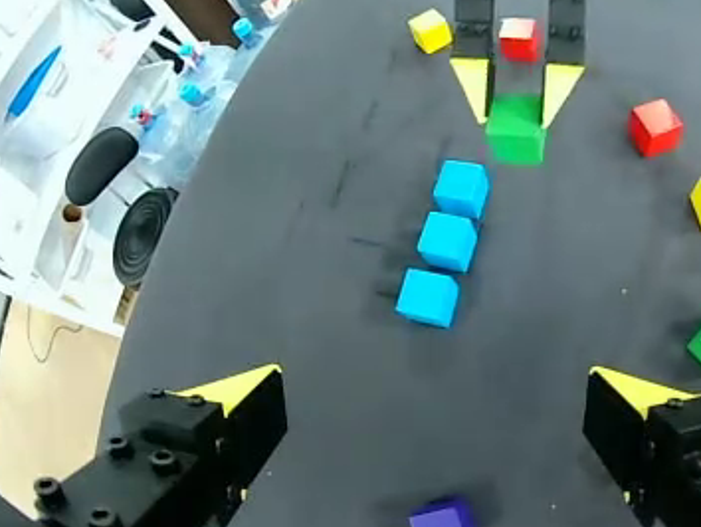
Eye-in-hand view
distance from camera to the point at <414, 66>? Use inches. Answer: 15.0
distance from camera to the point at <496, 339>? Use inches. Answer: 10.4
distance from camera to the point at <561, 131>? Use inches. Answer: 11.4
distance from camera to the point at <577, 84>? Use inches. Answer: 11.7
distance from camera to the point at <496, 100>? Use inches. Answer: 8.5
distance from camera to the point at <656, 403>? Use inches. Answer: 2.7
